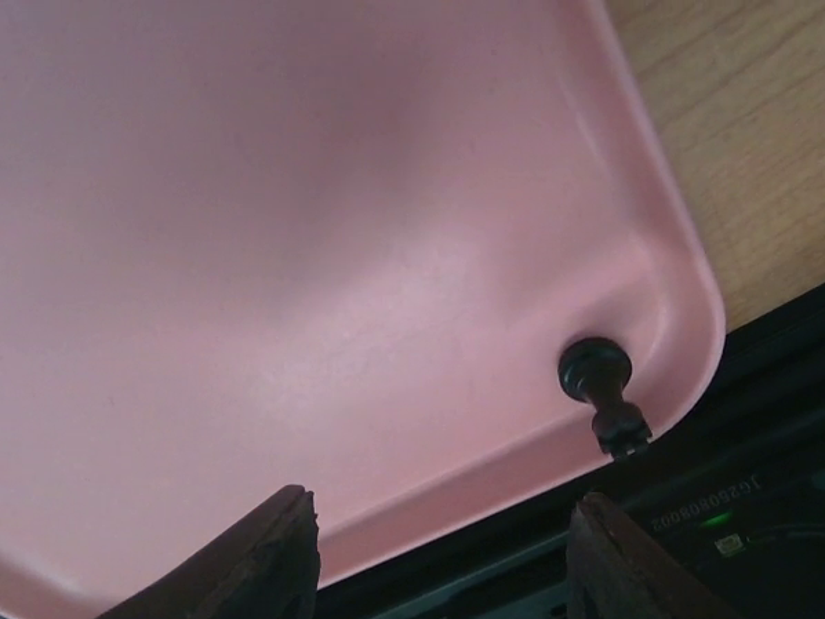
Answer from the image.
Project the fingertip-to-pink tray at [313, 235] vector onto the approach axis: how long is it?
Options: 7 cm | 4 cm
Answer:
4 cm
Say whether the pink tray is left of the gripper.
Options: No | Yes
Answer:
Yes
